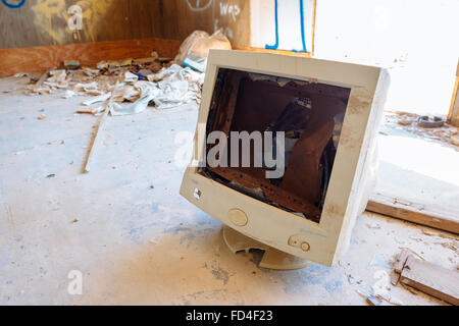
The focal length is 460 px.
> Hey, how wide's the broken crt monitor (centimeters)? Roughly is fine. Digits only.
35
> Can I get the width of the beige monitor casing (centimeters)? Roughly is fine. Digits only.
33
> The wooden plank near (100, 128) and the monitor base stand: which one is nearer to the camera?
monitor base stand
